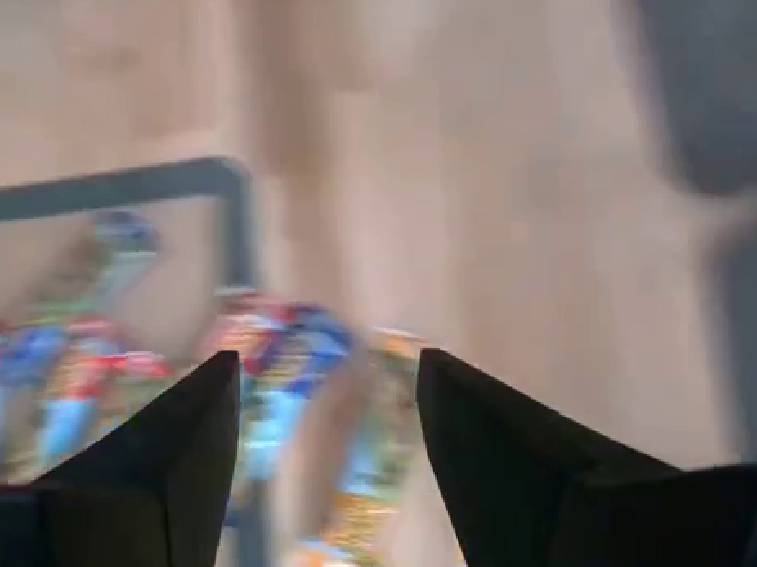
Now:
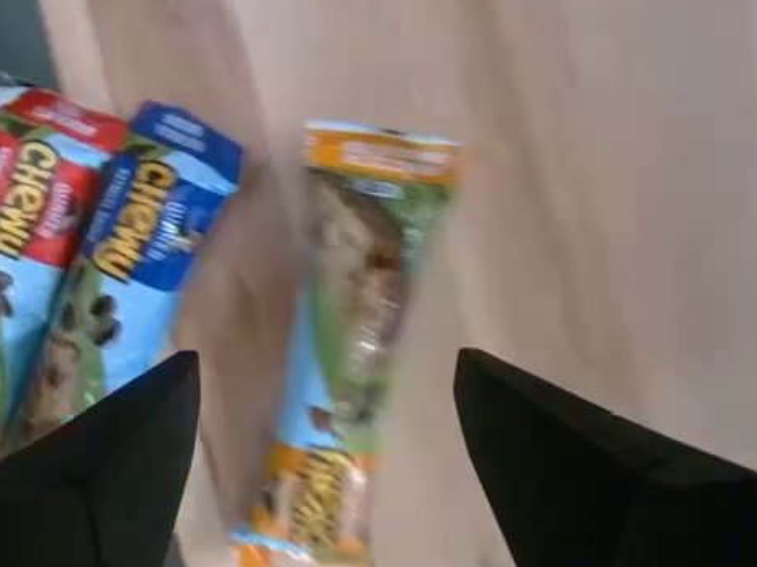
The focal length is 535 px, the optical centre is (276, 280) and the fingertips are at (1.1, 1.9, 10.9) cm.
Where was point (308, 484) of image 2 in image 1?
[350, 515]
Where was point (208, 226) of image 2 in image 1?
[329, 370]
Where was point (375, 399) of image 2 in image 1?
[396, 475]
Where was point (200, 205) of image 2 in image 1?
[326, 359]
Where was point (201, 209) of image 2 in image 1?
[326, 361]
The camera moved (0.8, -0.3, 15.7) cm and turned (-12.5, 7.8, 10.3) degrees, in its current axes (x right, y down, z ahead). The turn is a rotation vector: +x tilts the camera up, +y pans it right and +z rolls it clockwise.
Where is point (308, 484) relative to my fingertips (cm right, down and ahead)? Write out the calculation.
Same point in image 1: (350, 515)
Lens distortion: small
With the camera's turn undone = (350, 515) rotated by (12.5, -7.8, -10.3) degrees = (302, 375)
Disparity in y = 375 − 484 = -109 px
Pixels from centre = 375 − 280 = 95 px
Depth = (focal length × move down − pixels from centre × move ahead) / disparity = (535 × (-0.3) − 95 × 15.7) / (-109) = (-160.5 − 1491.5) / (-109) = -1652 / (-109) = 15.2 cm
Right of the camera = (x − centre x) × depth / focal length = (308 − 276) × 15.2 / 535 = 0.9 cm
Down from the camera = (y − centre y) × depth / focal length = (484 − 280) × 15.2 / 535 = 5.8 cm
From the fingertips = (right, down, depth) − fingertips = (0.9, 5.8, 15.2) − (1.1, 1.9, 10.9) = (-0.2, 3.9, 4.3) cm
Between the fingers? no
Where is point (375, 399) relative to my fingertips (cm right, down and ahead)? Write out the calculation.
Same point in image 1: (396, 475)
Lens distortion: small
With the camera's turn undone = (396, 475) rotated by (12.5, -7.8, -10.3) degrees = (338, 332)
Disparity in y = 332 − 399 = -67 px
Pixels from centre = 332 − 280 = 52 px
Depth = (focal length × move down − pixels from centre × move ahead) / disparity = (535 × (-0.3) − 52 × 15.7) / (-67) = (-160.5 − 816.4) / (-67) = -976.9 / (-67) = 14.6 cm
Right of the camera = (x − centre x) × depth / focal length = (375 − 276) × 14.6 / 535 = 2.7 cm
Down from the camera = (y − centre y) × depth / focal length = (399 − 280) × 14.6 / 535 = 3.2 cm
From the fingertips = (right, down, depth) − fingertips = (2.7, 3.2, 14.6) − (1.1, 1.9, 10.9) = (1.6, 1.3, 3.7) cm
Between the fingers? no
